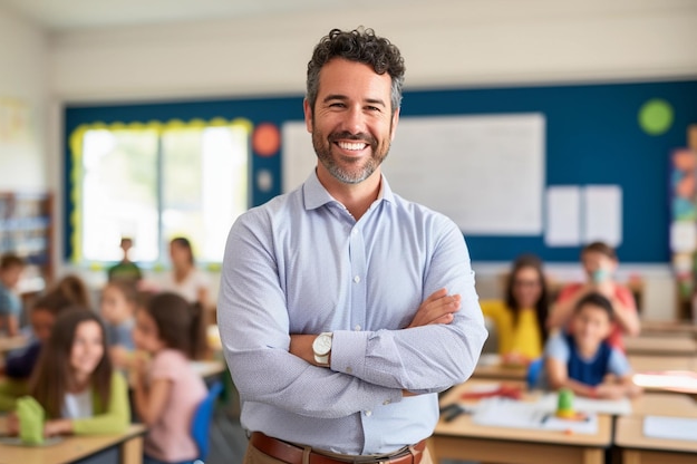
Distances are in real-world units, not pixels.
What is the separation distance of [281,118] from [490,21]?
90.7 inches

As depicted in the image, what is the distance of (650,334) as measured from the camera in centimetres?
615

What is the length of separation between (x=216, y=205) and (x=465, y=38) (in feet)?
10.1

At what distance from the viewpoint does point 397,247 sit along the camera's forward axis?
5.89 feet

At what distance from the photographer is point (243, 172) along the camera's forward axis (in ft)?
28.0

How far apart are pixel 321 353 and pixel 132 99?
7.83 meters

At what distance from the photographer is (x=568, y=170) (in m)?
7.56

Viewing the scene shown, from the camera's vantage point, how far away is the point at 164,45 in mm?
8688

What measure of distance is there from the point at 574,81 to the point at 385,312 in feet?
20.6

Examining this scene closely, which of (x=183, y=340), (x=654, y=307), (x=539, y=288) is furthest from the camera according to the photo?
(x=654, y=307)

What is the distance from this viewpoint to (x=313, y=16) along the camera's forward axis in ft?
26.6

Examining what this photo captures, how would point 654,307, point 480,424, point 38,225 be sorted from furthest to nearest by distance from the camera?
point 38,225 > point 654,307 > point 480,424

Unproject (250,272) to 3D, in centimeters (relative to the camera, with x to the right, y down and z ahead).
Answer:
(-21, 9, 173)

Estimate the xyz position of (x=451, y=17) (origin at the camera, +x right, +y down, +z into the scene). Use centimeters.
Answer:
(97, -204, 770)

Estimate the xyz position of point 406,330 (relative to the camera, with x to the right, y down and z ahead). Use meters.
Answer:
(0.12, 0.21, 1.69)

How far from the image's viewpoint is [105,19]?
28.1ft

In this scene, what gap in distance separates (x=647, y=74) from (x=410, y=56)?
7.08 ft

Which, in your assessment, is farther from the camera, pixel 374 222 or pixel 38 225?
pixel 38 225

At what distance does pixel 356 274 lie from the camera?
1755 millimetres

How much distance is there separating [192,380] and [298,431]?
199 centimetres

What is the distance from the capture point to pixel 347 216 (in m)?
1.80

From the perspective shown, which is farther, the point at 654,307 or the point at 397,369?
the point at 654,307

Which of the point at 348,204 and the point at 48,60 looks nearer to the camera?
the point at 348,204
